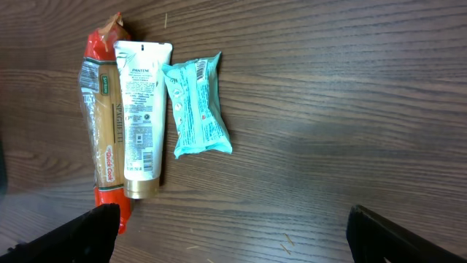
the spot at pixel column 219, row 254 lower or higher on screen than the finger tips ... lower
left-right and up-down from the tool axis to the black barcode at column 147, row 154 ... left 11.5 centimetres; down 9.1 centimetres
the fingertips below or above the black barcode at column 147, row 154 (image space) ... below
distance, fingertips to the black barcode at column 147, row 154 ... 25.1 centimetres
